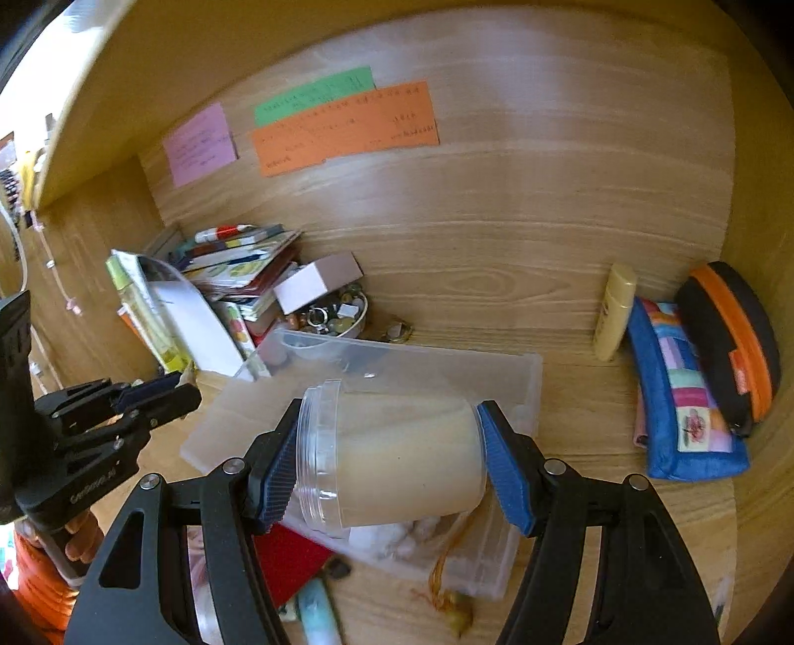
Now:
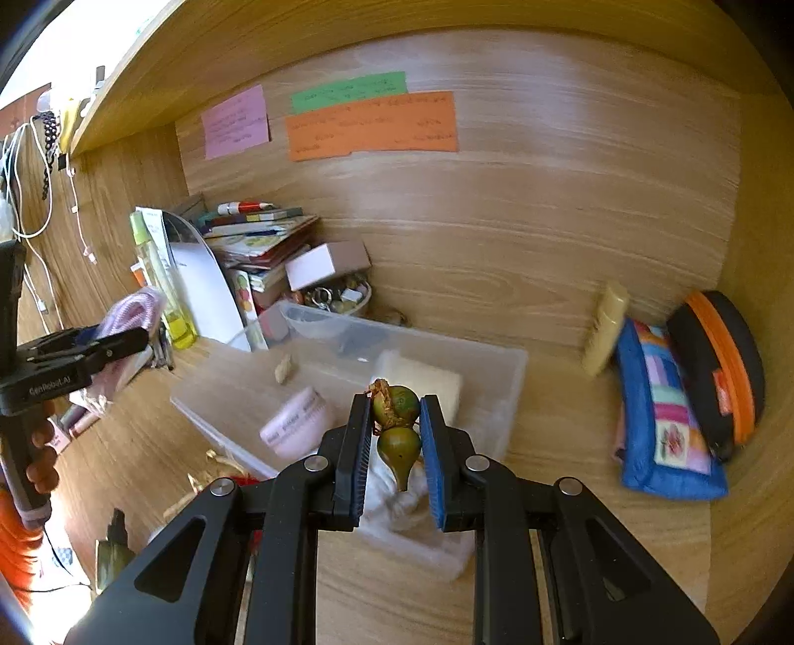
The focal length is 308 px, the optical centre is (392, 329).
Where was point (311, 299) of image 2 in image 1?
[307, 321]
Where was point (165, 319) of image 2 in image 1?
[162, 359]
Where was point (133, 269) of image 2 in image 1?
[120, 313]
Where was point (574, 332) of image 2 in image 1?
[582, 317]
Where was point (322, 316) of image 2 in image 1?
[322, 340]
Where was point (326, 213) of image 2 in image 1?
[308, 227]
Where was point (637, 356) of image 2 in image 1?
[651, 340]
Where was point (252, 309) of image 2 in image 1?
[248, 339]
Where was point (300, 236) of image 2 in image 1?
[285, 256]
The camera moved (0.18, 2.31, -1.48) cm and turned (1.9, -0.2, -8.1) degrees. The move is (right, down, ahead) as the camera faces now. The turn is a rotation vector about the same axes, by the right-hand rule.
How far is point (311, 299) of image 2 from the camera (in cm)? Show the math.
Match in image 1: (307, 321)
Lens distortion: small
With the camera's turn undone = (307, 321) rotated by (-1.9, 0.2, 8.1) degrees = (309, 319)
Disparity in y = 319 - 299 = 20 px
Pixels from centre = 319 - 329 = -10 px
Depth = (focal length · move down - pixels from centre · move ahead) / disparity = (308 · 2.31 - (-10) · (-1.48)) / 20 = (711.48 - 14.8) / 20 = 696.68 / 20 = 34.8 cm
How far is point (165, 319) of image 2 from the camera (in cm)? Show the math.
Match in image 1: (162, 359)
Lens distortion: too large to triangulate
Estimated depth ≈ 35.7 cm
